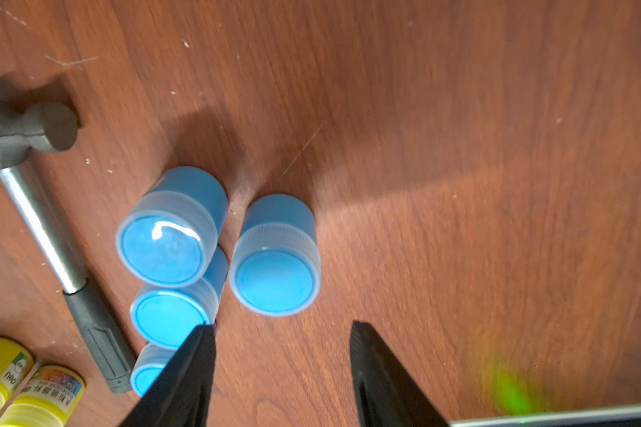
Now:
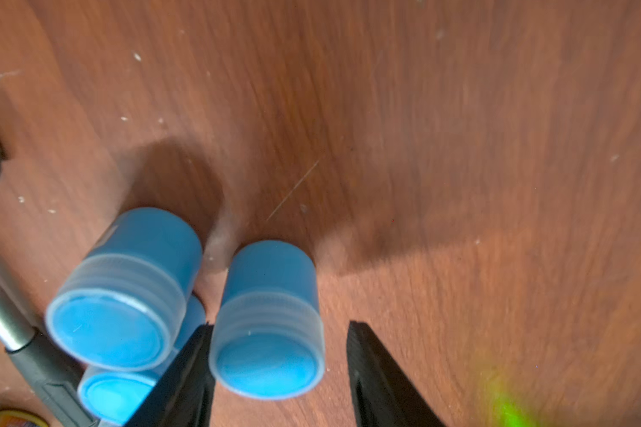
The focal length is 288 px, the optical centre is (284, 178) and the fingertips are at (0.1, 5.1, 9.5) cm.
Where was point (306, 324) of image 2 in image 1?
[307, 248]
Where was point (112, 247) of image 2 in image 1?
[163, 188]
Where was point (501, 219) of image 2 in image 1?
[473, 176]
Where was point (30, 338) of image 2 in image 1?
[83, 284]
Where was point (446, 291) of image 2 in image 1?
[432, 243]
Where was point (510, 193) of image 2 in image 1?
[478, 152]
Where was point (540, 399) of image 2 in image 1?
[527, 357]
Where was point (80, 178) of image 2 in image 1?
[135, 142]
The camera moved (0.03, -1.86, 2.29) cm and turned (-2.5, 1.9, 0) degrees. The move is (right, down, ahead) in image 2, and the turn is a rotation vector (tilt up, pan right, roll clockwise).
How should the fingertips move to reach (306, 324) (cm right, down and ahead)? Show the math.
In image 1: (307, 248)
Lens distortion: small
With the camera's turn undone = (307, 248) rotated by (2.5, -1.9, 0) degrees = (297, 235)
Shift in y = 235 - 324 = -89 px
Pixels from centre = 235 - 178 = 57 px
Depth = (focal length × move down - pixels from centre × move ahead) / shift = (288 × (-1.86) - 57 × 2.29) / (-89) = (-535.68 - 130.53) / (-89) = -666.21 / (-89) = 7.5 cm
Right of the camera ≈ 0.6 cm
Down from the camera ≈ 3.5 cm
From the fingertips = (right, down, depth) - fingertips = (0.6, 3.5, 7.5) - (0.1, 5.1, 9.5) = (0.5, -1.6, -2.0) cm
Between the fingers? no
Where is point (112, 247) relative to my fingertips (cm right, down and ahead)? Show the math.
In image 1: (163, 188)
Lens distortion: small
With the camera's turn undone = (163, 188) rotated by (2.5, -1.9, 0) degrees = (152, 175)
Shift in y = 175 - 247 = -72 px
Pixels from centre = 175 - 178 = -3 px
Depth = (focal length × move down - pixels from centre × move ahead) / shift = (288 × (-1.86) - (-3) × 2.29) / (-72) = (-535.68 - (-6.87)) / (-72) = -528.81 / (-72) = 7.3 cm
Right of the camera ≈ -4.4 cm
Down from the camera ≈ 1.6 cm
From the fingertips = (right, down, depth) - fingertips = (-4.4, 1.6, 7.3) - (0.1, 5.1, 9.5) = (-4.5, -3.5, -2.2) cm
Between the fingers? no
